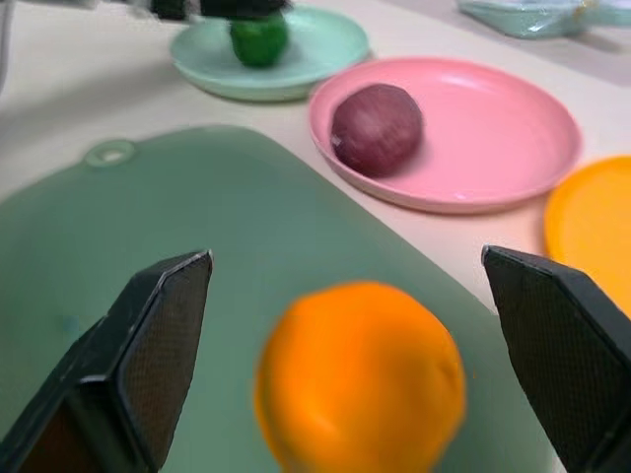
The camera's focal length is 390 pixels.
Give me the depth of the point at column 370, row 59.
Roughly 0.405 m from the viewpoint.
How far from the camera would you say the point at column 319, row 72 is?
Close to 0.371 m.
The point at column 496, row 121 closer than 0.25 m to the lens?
Nope.
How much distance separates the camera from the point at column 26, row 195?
Estimated at 0.258 m.
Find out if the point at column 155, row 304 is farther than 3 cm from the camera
Yep.
